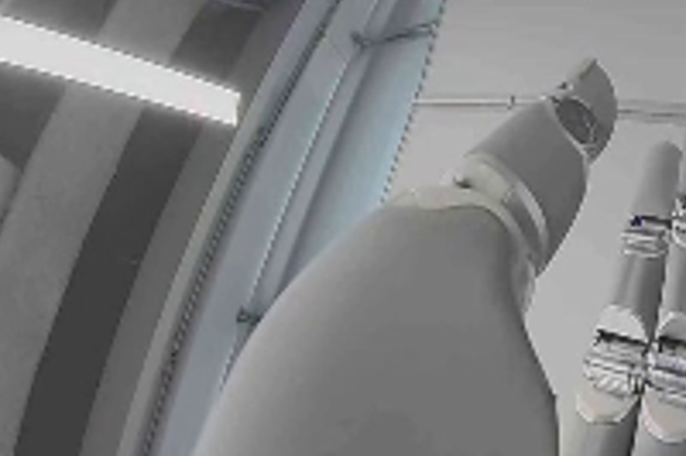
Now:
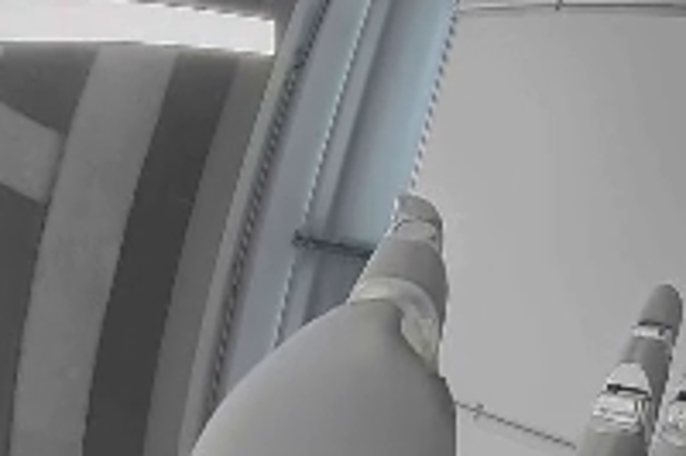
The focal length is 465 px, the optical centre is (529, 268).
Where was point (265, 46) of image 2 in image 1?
[229, 116]
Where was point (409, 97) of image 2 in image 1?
[363, 189]
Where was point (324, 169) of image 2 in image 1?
[274, 250]
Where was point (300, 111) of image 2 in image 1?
[255, 189]
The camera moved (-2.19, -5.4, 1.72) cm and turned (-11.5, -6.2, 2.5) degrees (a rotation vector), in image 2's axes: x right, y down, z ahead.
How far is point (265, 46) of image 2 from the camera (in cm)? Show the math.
Match in image 1: (229, 116)
Lens distortion: too large to triangulate
Depth ≈ 133.0 cm
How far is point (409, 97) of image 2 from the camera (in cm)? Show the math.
Match in image 1: (363, 189)
Lens distortion: too large to triangulate
Depth ≈ 190.9 cm
